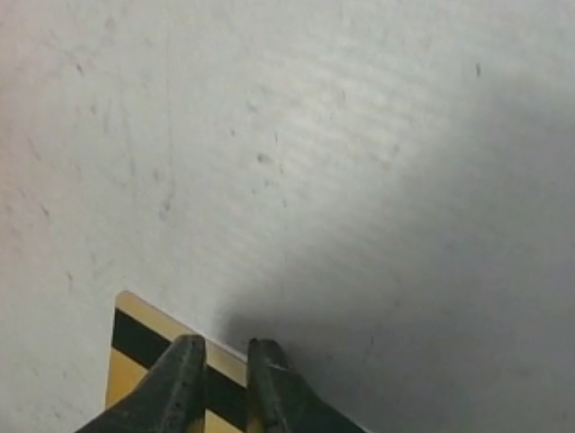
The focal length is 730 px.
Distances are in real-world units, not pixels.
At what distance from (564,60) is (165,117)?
0.07 meters

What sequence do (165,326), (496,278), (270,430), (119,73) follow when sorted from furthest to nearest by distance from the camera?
(165,326), (119,73), (496,278), (270,430)

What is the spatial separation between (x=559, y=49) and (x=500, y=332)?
4.5 cm

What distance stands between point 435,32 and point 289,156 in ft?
0.11

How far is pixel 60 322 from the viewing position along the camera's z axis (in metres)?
0.18

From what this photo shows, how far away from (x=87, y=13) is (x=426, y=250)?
3.04 inches

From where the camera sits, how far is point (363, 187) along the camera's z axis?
0.12 meters

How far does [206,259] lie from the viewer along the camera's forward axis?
5.76 inches

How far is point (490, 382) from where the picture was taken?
12.3 cm

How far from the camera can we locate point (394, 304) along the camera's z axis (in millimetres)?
127

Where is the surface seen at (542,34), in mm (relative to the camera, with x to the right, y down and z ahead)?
(33, -24, 99)

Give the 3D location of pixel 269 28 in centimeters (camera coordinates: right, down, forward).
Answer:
(-0.3, -3.0, 12.0)

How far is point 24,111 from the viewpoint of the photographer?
15.8 cm

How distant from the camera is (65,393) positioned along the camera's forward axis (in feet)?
0.63

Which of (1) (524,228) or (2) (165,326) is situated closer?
(1) (524,228)

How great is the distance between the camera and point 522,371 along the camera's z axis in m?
0.12

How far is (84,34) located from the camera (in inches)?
5.53

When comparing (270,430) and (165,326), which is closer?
(270,430)

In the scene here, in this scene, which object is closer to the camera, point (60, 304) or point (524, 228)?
point (524, 228)

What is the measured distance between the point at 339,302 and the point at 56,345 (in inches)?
3.53

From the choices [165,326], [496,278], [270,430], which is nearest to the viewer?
[270,430]

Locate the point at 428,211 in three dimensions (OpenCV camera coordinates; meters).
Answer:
(0.022, -0.001, 0.117)
